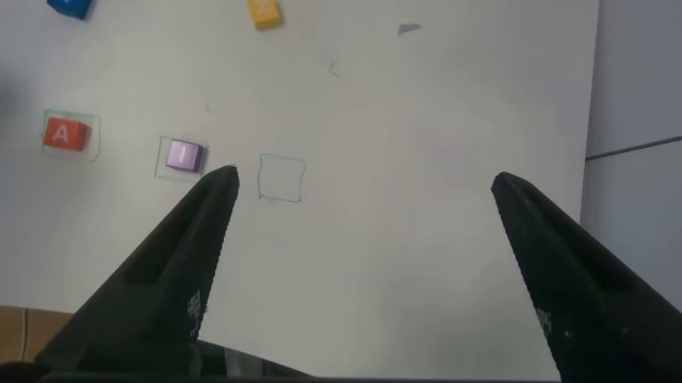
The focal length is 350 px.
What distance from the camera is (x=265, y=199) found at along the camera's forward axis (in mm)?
382

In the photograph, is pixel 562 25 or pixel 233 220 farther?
pixel 562 25

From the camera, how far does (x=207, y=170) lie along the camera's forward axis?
1.240ft

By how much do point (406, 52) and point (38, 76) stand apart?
407mm

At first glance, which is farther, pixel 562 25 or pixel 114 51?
pixel 562 25

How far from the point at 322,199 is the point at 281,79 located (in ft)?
0.473

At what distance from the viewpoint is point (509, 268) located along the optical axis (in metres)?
0.401

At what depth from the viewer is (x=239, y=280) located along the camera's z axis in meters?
0.374

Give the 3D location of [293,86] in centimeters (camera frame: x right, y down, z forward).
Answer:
(-5.1, -12.3, 39.3)

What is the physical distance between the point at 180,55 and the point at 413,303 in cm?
38.1

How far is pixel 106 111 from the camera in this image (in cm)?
37.2

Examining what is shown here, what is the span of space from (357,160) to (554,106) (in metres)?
0.253

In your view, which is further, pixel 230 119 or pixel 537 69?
pixel 537 69

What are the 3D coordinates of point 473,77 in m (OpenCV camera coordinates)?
(0.162, -0.142, 0.413)

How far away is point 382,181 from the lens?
395 mm

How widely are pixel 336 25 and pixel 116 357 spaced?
16.18 inches

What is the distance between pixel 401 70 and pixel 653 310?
1.222ft

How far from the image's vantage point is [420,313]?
1.274 feet

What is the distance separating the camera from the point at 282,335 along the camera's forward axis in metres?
0.374

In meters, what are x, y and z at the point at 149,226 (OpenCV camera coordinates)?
(-0.203, 0.033, 0.370)

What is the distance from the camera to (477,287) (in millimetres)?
396
